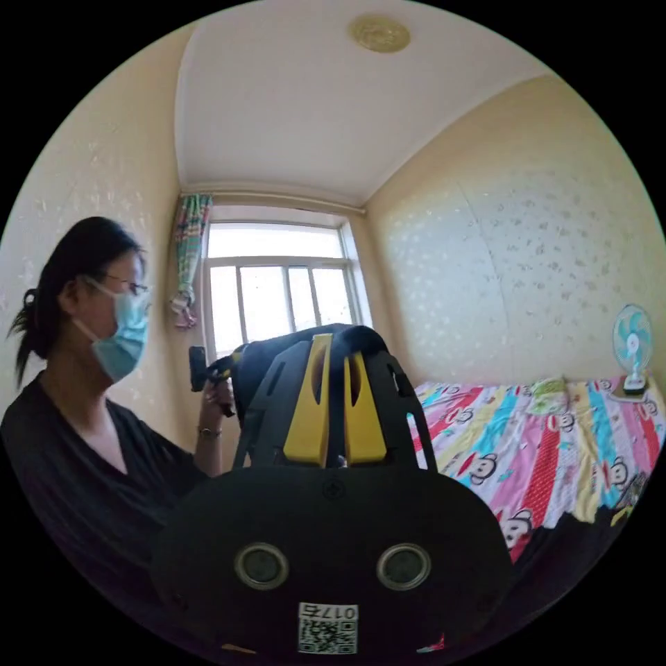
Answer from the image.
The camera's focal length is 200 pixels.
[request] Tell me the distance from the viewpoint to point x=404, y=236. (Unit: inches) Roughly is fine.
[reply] Maybe 97 inches.
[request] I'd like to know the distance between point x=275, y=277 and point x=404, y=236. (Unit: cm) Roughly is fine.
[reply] 192 centimetres
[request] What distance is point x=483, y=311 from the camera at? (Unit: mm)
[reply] I'd say 1753 millimetres.
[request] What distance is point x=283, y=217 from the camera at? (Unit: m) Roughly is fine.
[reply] The depth is 2.56 metres.
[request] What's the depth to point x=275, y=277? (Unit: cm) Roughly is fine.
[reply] About 254 centimetres.
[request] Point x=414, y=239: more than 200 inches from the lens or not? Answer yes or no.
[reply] No.
